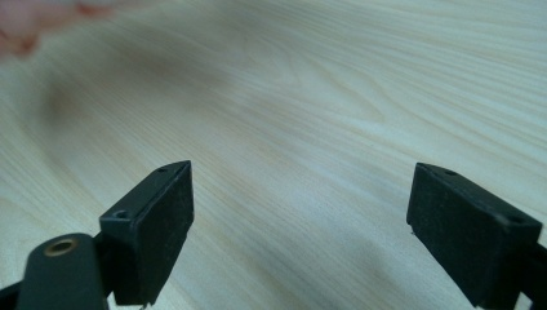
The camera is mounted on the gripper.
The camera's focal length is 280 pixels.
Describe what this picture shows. Two black gripper jaws are held open over a light wood-grain surface, with a blurry pinkish shape at the top left.
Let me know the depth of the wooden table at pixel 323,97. about 17.3 cm
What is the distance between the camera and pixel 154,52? about 21.2 cm
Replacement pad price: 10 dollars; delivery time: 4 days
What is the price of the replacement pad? 10 dollars
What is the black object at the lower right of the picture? It is one of the gripper's black jaws.
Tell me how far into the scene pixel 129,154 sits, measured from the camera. about 16.2 cm
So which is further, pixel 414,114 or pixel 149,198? pixel 414,114
